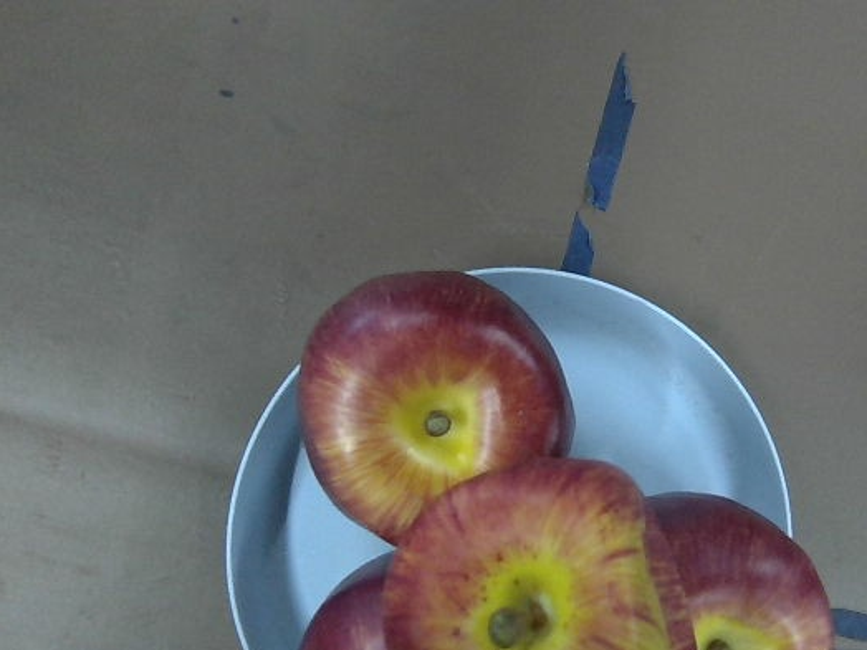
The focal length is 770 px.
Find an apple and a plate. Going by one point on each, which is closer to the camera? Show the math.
Apple: pixel (432, 384), depth: about 19.2 cm
Plate: pixel (664, 412), depth: about 26.4 cm
Compare the depths: 19.2 < 26.4
Answer: apple
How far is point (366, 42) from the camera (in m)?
0.254
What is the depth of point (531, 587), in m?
0.138
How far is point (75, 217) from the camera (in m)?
0.249
